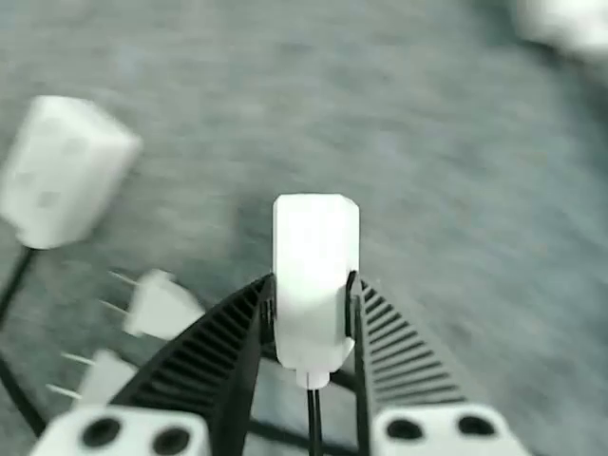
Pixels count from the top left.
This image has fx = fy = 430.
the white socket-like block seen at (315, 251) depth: 12.0cm
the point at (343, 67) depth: 14.0cm
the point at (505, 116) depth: 13.2cm
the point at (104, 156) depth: 14.1cm
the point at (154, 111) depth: 15.5cm
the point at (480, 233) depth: 13.7cm
